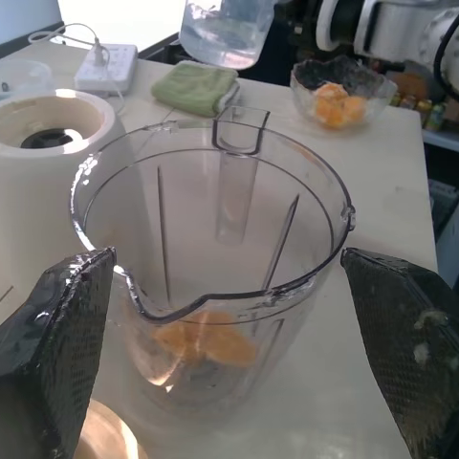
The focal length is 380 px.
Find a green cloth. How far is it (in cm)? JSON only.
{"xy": [190, 88], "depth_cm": 64.2}
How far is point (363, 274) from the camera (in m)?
0.089
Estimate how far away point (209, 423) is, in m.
0.275
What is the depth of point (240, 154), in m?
0.235
